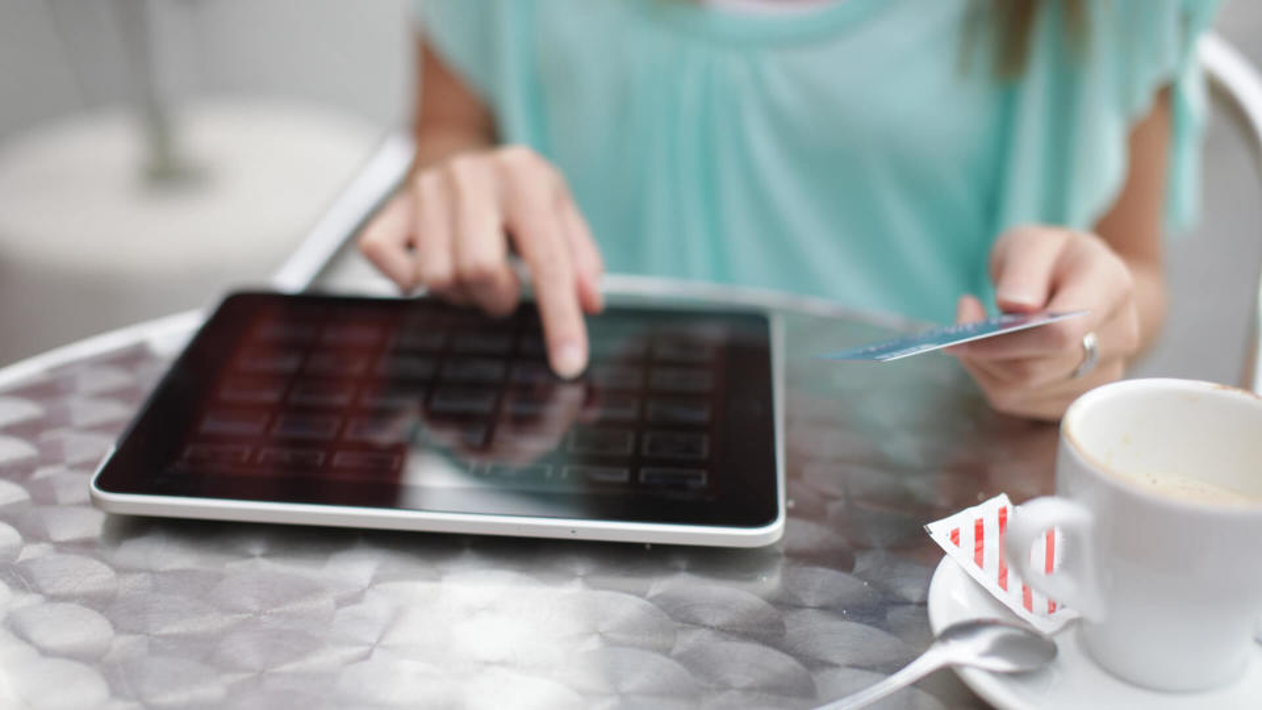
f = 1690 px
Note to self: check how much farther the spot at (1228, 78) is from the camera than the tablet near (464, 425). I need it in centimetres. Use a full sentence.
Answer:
The depth of the spot at (1228, 78) exceeds that of the tablet near (464, 425) by 21.6 cm.
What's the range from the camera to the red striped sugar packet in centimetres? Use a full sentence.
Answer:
The camera sees the red striped sugar packet at a depth of 55.0 cm.
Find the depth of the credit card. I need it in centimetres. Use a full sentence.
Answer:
From where the picture was taken, the credit card is about 56.8 cm away.
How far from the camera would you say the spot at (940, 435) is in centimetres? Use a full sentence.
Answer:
Looking through the camera, the spot at (940, 435) is about 65.3 cm away.
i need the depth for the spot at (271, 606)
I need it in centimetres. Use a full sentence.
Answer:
From the viewpoint of this photo, the spot at (271, 606) is 55.0 cm away.
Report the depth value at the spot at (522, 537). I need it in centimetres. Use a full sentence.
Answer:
The spot at (522, 537) is at a depth of 57.8 cm.
